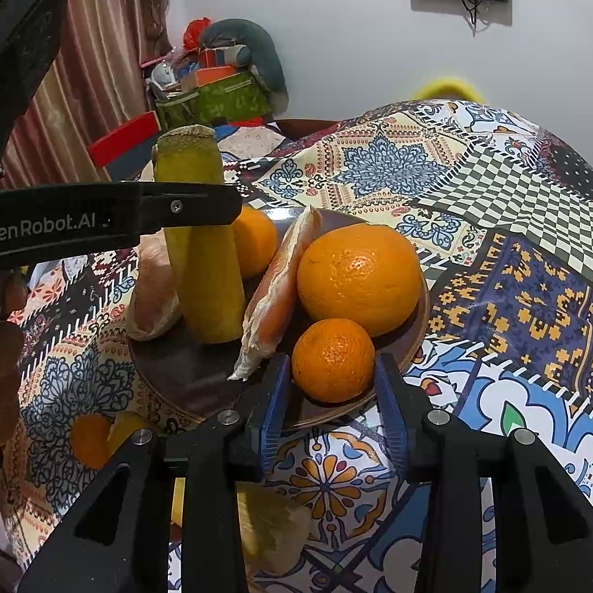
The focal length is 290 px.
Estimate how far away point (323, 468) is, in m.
0.115
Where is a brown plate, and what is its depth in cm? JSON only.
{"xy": [187, 371], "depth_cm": 14.2}
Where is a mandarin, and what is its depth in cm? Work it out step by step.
Position in the image: (361, 274)
Opposite edges: (302, 259), (420, 293)
Size in the image = sqrt((420 - 302)**2 + (293 - 259)**2) = 123 px
Physical size ~ 6.1 cm
Distance from the camera = focal length * physical size / size in the image = 290 * 6.1 / 123 = 14.4 cm
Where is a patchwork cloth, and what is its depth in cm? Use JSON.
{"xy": [545, 335], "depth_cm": 14.1}
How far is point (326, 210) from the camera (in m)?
0.243
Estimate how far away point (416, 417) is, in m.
0.078
